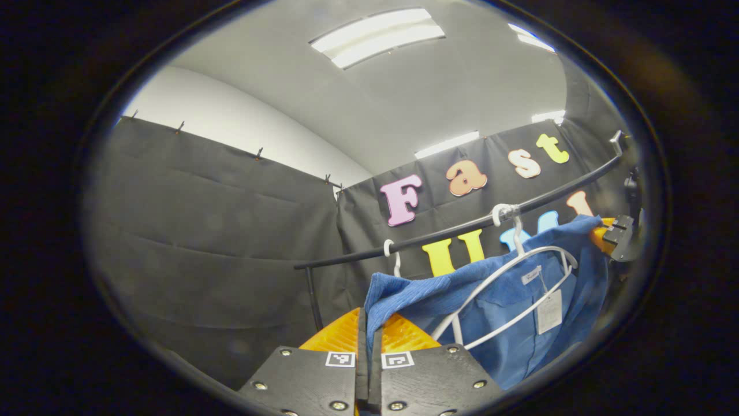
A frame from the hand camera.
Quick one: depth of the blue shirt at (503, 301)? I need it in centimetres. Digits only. 16.4
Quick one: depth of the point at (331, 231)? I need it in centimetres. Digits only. 123.1
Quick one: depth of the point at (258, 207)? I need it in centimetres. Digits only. 89.7
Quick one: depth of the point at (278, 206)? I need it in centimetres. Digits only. 100.9
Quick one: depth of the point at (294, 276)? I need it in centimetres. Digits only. 86.1
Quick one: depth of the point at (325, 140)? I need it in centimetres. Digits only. 242.8
